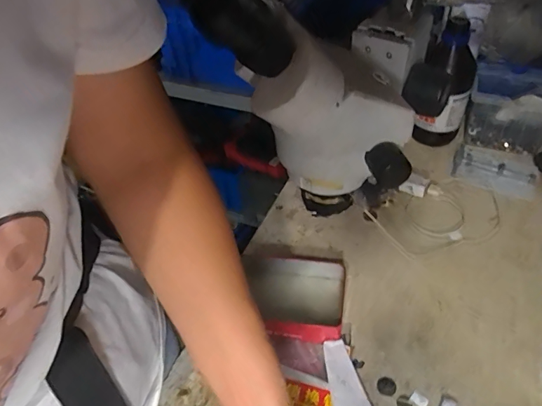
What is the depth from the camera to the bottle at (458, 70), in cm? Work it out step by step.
Opposite edges: (458, 14), (437, 146)
Real size across the view: about 19.6 cm
Size in pixels = sqrt((458 - 437)^2 + (146 - 14)^2) = 134 px
Focal length: about 420 px
Depth = focal length * real size / size in pixels = 420 * 19.6 / 134 = 61.4 cm
